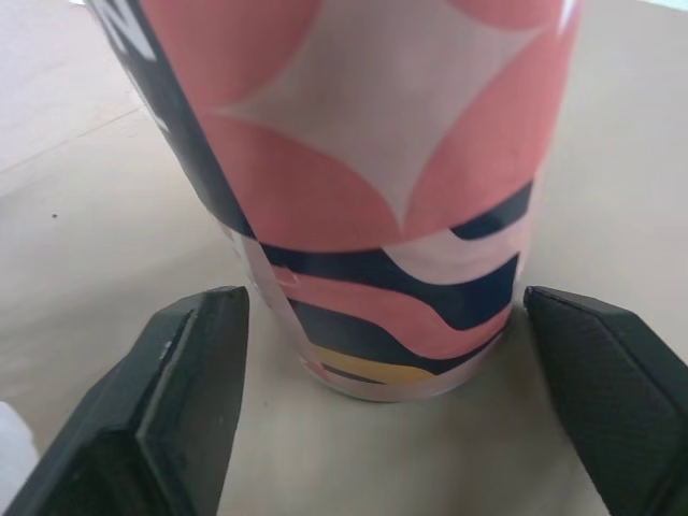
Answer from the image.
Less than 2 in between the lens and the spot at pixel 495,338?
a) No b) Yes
a
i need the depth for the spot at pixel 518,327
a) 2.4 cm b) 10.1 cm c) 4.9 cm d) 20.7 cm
b
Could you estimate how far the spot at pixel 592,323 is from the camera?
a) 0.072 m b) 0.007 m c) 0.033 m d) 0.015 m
a
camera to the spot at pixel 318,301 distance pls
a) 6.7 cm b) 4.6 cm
a
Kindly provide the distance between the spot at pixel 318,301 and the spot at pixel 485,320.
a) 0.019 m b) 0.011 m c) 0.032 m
c
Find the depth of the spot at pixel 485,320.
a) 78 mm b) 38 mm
a
